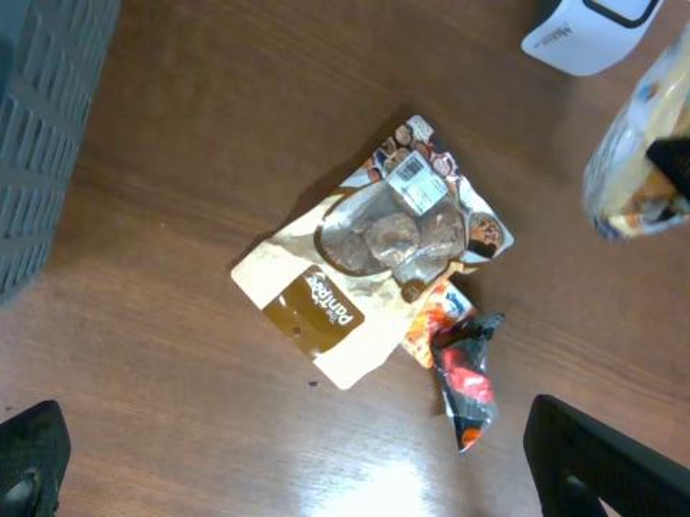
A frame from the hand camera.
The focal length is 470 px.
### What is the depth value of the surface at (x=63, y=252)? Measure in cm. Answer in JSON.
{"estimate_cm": 37.6}

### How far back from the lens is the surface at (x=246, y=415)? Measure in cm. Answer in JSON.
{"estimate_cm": 43.5}

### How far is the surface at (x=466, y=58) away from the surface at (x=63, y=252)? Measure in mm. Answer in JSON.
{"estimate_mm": 418}

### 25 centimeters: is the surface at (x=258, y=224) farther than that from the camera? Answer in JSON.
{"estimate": true}

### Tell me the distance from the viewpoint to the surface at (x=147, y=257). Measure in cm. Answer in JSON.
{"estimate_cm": 39.7}

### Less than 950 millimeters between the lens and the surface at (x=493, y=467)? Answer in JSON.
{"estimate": true}

